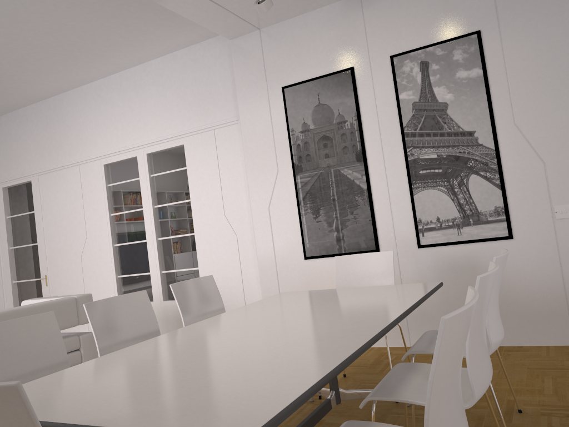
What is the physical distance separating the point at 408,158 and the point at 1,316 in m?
3.59

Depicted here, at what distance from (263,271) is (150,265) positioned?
5.68 feet

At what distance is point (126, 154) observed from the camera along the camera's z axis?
20.7ft

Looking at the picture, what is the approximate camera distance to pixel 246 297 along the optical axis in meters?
5.48

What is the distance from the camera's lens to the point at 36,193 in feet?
23.4

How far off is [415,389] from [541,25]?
332 cm

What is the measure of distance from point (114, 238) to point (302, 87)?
3.30 meters

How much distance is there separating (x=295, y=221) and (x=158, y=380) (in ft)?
11.1

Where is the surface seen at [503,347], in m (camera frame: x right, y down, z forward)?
(1.81, 1.19, 4.06)

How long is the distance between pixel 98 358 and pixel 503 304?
3.28 metres

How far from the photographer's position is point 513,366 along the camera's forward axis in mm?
3574

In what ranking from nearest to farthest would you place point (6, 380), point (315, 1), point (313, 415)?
1. point (6, 380)
2. point (313, 415)
3. point (315, 1)

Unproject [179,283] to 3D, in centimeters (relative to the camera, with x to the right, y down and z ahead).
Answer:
(-73, 56, 343)

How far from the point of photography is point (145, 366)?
1.93 meters

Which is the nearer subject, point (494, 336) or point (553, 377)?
point (494, 336)

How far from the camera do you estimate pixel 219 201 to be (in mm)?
5642

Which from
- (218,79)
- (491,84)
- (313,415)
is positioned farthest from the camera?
(218,79)

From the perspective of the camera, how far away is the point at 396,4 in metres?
4.51

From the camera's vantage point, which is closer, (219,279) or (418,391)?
(418,391)

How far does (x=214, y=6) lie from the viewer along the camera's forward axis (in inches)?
179

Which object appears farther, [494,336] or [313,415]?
[313,415]

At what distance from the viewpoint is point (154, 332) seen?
302cm

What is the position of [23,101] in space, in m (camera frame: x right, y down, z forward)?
(-3.71, -1.44, 7.00)
